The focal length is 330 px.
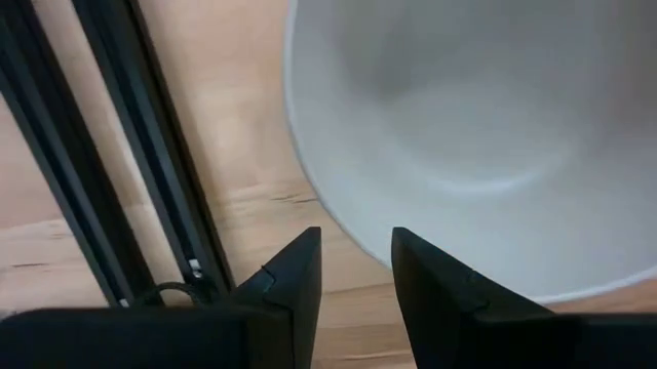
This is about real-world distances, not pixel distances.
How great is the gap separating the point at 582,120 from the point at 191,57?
0.21 m

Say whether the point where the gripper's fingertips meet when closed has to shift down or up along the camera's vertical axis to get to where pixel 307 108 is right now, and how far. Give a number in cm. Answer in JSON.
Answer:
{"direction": "up", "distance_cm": 4.8}

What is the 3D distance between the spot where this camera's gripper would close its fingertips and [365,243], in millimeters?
20

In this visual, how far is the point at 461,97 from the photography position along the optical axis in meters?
0.17

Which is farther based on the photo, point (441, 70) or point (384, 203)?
point (441, 70)

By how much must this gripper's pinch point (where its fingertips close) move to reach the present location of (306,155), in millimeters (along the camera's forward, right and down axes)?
(9, -19, -30)

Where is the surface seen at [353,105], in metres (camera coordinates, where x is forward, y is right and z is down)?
(0.176, 0.012, -0.043)

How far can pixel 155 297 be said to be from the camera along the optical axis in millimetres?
212

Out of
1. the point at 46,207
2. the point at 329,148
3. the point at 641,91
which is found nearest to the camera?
the point at 329,148

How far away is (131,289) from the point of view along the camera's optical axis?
20.5cm

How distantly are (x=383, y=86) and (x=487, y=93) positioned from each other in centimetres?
5.3

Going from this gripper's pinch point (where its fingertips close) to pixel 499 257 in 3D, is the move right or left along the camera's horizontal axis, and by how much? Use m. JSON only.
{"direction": "right", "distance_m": 0.063}

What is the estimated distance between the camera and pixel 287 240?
8.22 inches

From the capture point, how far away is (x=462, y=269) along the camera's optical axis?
7.5cm

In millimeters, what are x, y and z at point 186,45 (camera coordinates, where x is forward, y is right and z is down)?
(174, -76, -75)

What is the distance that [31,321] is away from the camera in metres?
0.04

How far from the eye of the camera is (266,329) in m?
0.05

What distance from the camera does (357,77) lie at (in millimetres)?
172

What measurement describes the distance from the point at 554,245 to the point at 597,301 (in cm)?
10.2

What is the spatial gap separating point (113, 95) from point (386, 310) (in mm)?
201

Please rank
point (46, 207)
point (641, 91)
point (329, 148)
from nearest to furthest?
1. point (329, 148)
2. point (641, 91)
3. point (46, 207)

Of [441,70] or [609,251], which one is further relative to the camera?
[441,70]

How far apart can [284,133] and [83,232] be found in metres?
0.13

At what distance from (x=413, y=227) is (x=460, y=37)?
0.10 meters

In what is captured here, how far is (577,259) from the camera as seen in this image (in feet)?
0.45

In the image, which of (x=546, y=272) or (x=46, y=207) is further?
(x=46, y=207)

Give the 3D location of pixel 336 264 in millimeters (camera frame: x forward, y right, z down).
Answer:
(212, 4, 49)
